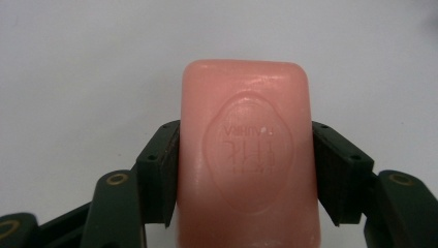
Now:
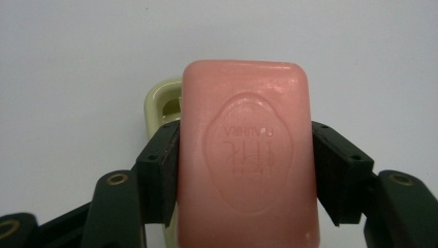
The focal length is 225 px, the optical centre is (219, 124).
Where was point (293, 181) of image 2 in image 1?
moved
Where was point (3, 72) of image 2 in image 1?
out of view
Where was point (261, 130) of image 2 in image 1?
moved
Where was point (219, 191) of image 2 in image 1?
moved
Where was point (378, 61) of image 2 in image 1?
[53, 11]
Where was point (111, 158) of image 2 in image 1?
out of view
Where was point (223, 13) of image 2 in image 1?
out of view
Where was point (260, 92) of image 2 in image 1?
moved
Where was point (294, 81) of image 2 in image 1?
moved
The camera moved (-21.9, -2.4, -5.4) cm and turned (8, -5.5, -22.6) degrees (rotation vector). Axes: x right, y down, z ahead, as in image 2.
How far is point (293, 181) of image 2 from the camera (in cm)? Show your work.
In image 1: it moved, so can't triangulate
Depth ≈ 7.1 cm
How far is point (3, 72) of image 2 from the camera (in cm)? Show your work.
In image 1: out of view, so can't triangulate
Depth ≈ 18.2 cm
